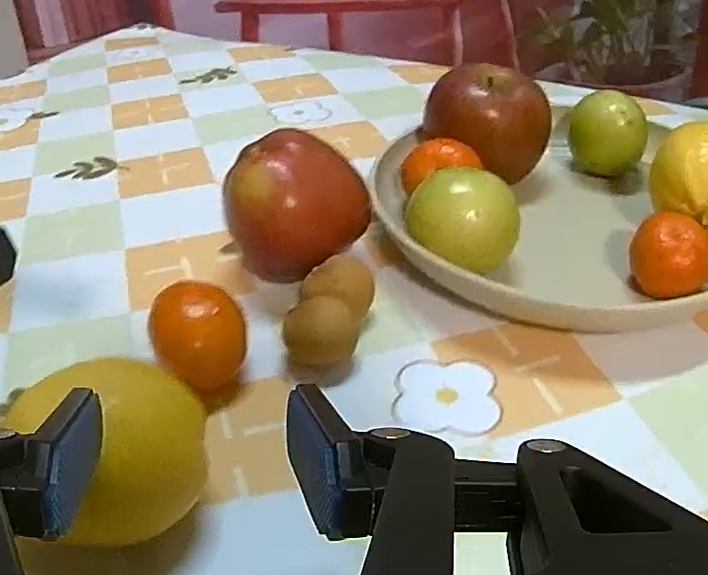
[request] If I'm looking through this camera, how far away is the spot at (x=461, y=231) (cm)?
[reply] about 27.7 cm
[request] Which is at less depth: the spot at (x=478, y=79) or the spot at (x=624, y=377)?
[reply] the spot at (x=624, y=377)
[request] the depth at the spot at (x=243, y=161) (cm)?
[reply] about 28.8 cm
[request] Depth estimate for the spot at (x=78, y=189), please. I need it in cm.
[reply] about 39.2 cm
